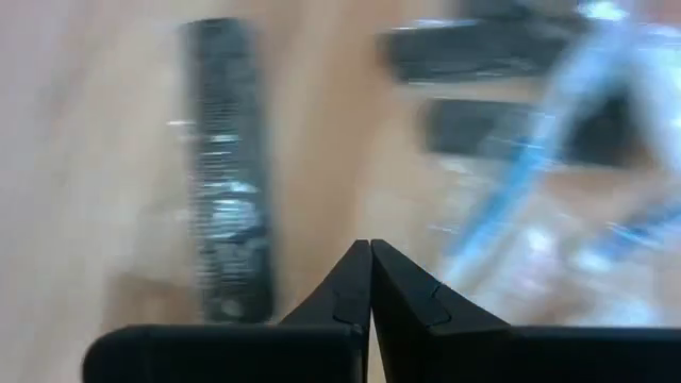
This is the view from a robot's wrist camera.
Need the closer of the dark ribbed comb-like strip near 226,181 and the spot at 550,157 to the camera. The dark ribbed comb-like strip near 226,181.
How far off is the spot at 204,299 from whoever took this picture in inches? 5.2 inches.
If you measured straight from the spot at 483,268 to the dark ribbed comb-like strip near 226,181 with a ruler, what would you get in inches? 4.8 inches.
